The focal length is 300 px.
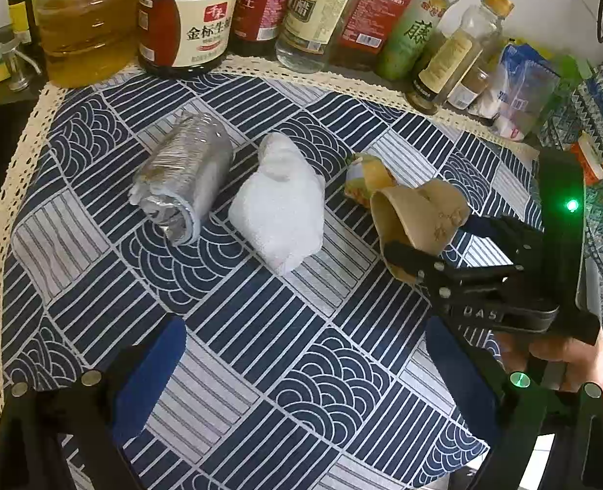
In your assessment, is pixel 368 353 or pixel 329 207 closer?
pixel 368 353

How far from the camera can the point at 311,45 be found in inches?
10.44

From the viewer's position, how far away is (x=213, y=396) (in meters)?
0.177

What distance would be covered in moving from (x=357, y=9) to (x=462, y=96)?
218 millimetres

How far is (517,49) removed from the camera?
28.8 cm

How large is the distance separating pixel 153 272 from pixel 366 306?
6.42 inches

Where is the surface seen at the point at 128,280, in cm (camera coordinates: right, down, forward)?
(-12.1, 2.6, 18.5)

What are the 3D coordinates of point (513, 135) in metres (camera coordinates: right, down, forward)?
(0.371, -0.189, 0.402)

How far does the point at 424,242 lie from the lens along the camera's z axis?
20.0 centimetres

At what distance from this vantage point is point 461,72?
0.281m

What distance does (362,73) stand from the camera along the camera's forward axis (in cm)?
34.3

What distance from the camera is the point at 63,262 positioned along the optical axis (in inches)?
6.70

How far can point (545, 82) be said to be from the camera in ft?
1.028

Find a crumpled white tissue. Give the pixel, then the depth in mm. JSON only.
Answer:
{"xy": [282, 210], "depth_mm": 195}

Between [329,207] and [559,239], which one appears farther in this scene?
[329,207]

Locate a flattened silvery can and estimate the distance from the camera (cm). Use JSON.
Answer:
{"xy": [186, 181], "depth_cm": 15.5}

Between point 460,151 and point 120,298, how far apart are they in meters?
0.414

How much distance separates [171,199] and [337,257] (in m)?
0.137
